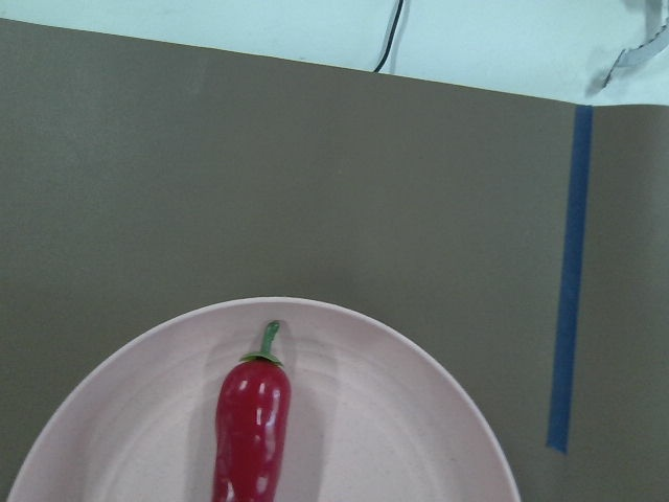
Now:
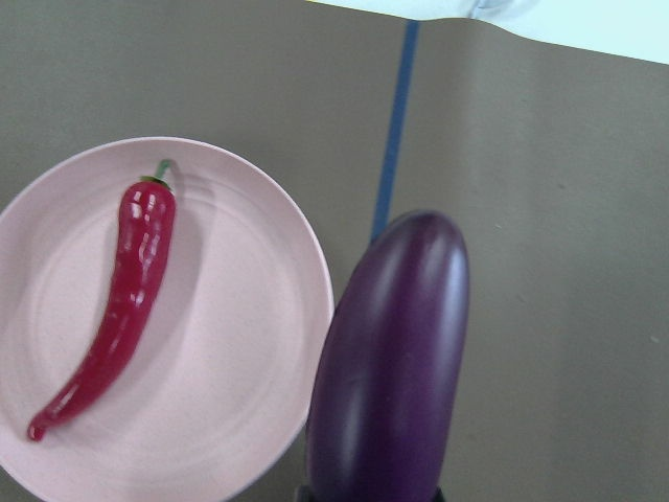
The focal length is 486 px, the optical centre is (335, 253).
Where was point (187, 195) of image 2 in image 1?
[300, 364]
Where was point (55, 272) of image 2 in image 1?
[122, 482]
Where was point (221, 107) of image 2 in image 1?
[332, 231]
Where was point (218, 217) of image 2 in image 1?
[343, 395]
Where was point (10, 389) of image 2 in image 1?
out of view
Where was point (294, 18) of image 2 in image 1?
[419, 107]
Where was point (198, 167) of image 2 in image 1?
[315, 330]
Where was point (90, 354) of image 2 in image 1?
out of view
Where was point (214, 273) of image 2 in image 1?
[343, 481]
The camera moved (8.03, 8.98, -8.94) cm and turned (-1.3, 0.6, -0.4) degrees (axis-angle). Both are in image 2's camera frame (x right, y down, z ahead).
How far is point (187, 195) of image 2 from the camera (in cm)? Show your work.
Match in image 1: (300, 364)
Lens distortion: small
With the camera's turn undone = (300, 364) rotated by (1.3, -0.6, 0.4) degrees = (294, 352)
Disparity in y = 352 - 195 = 157 px
Pixels from centre = 352 - 253 = 99 px
Depth = (focal length * move down - pixels from centre * move ahead) / disparity = (486 * 8.98 - 99 * (-8.94)) / 157 = (4364.28 - (-885.06)) / 157 = 5249.34 / 157 = 33.4 cm
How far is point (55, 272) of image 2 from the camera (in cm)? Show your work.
Match in image 1: (122, 482)
Lens distortion: small
With the camera's turn undone = (122, 482) rotated by (1.3, -0.6, 0.4) degrees = (117, 468)
Disparity in y = 468 - 272 = 196 px
Pixels from centre = 468 - 253 = 215 px
Depth = (focal length * move down - pixels from centre * move ahead) / disparity = (486 * 8.98 - 215 * (-8.94)) / 196 = (4364.28 - (-1922.1)) / 196 = 6286.38 / 196 = 32.1 cm
